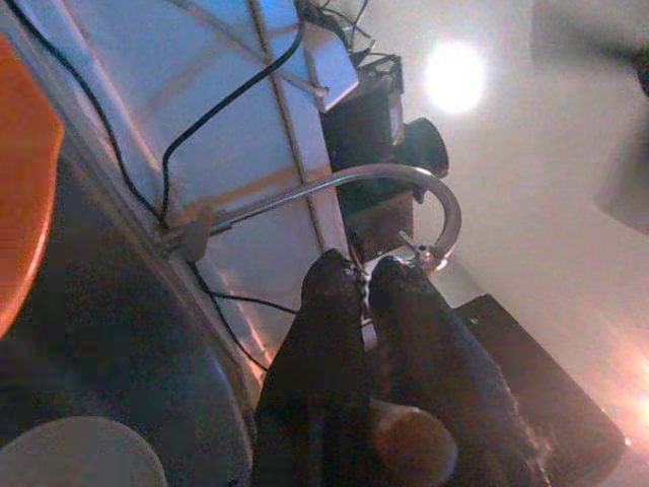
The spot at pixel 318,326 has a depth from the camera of 7.3 cm.
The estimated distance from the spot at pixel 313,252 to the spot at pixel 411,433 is 61.2 cm.
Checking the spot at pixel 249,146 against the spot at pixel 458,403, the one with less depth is the spot at pixel 458,403.
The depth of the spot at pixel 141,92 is 41.7 cm.
